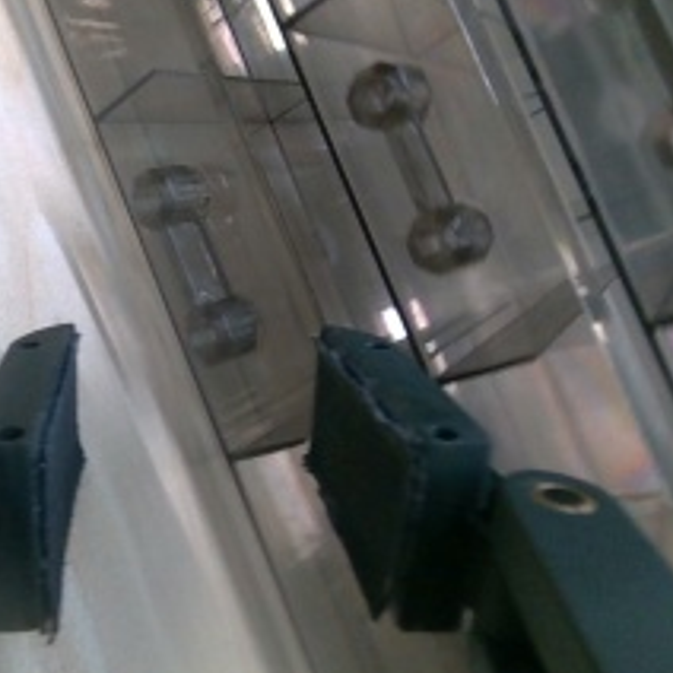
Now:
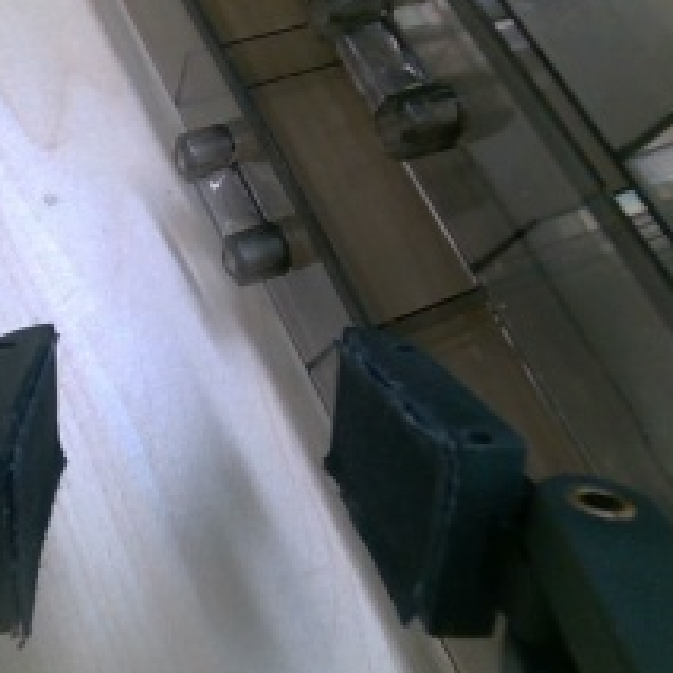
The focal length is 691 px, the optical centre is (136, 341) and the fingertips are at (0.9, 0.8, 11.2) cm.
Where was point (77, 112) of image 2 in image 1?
out of view
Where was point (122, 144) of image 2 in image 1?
[27, 148]
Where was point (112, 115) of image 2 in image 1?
[13, 106]
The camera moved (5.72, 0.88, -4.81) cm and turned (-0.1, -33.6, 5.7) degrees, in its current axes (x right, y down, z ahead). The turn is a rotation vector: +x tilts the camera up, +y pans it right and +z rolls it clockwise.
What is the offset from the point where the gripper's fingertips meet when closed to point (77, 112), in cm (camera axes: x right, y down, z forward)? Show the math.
In image 1: out of view, so can't triangulate
Depth by eye ≈ 16.5 cm
Right of the camera = (x - centre x) · depth / focal length = (77 - 136) · 16.5 / 691 = -1.4 cm
Down from the camera = (y - centre y) · depth / focal length = (112 - 341) · 16.5 / 691 = -5.5 cm
Offset = (right, down, depth) - fingertips = (-1.4, -5.5, 16.5) - (0.9, 0.8, 11.2) = (-2.3, -6.3, 5.3) cm
Between the fingers? no
